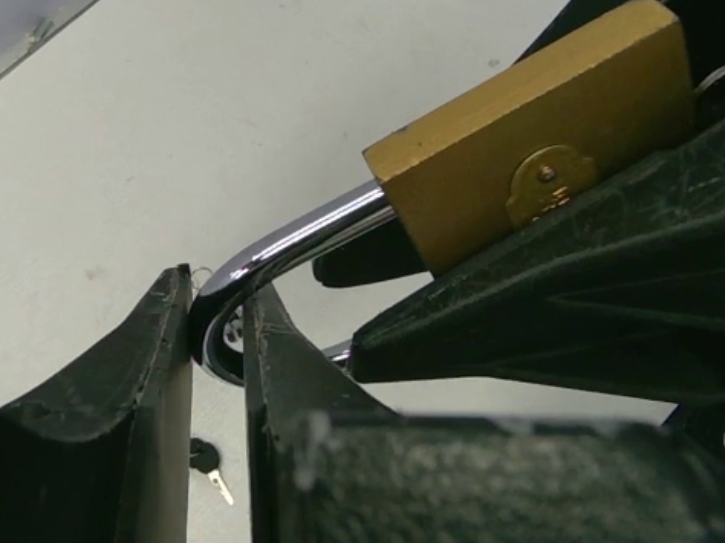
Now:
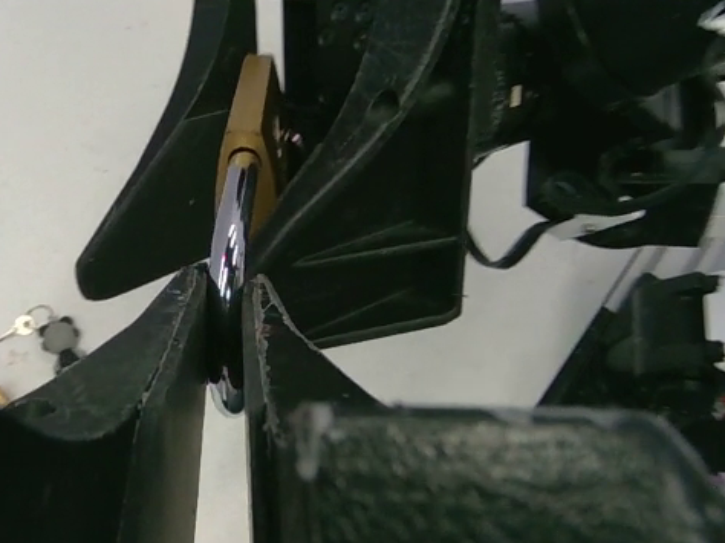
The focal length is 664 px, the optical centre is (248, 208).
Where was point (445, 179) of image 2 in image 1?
moved
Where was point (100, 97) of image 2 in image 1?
[256, 73]
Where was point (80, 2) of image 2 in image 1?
out of view
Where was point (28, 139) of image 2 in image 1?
[191, 114]
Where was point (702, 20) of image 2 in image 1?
moved
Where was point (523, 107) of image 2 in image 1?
moved
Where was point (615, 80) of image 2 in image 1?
moved
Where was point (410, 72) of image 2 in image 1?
moved
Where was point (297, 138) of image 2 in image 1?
moved
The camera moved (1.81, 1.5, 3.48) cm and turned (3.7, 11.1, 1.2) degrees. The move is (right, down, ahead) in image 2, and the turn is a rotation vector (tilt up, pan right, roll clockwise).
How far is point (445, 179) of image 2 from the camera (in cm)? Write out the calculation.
Same point in image 1: it moved, so can't triangulate
Depth ≈ 17.8 cm
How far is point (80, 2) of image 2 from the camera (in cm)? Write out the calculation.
Same point in image 1: out of view, so can't triangulate
Depth ≈ 71.5 cm
